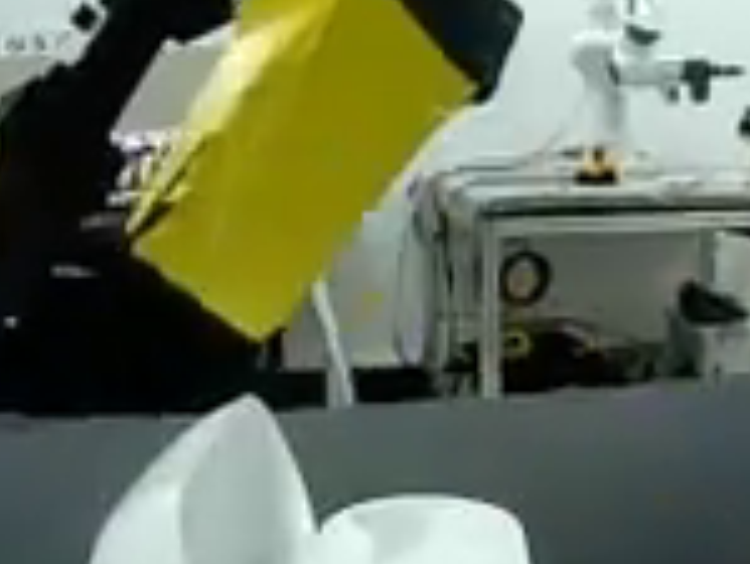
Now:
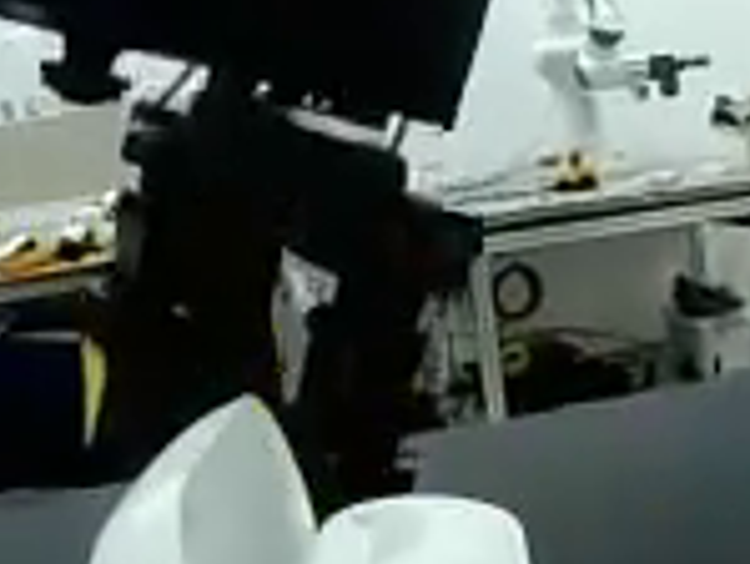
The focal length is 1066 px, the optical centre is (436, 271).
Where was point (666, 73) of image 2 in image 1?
[699, 78]
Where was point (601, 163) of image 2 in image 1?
[623, 160]
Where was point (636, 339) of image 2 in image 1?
[638, 339]
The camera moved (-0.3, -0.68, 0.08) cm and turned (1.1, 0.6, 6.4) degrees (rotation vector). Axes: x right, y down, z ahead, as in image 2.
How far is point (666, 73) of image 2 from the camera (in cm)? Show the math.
Match in image 1: (699, 78)
Lens distortion: too large to triangulate
Depth by eye ≈ 267.1 cm
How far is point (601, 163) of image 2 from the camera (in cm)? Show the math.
Match in image 1: (623, 160)
Lens distortion: small
Without the rotation = (623, 160) rotated by (-1.1, -0.6, -6.4) degrees = (599, 161)
Shift in x = 599 − 601 = -2 px, too small to triangulate
Depth by eye ≈ 277.2 cm
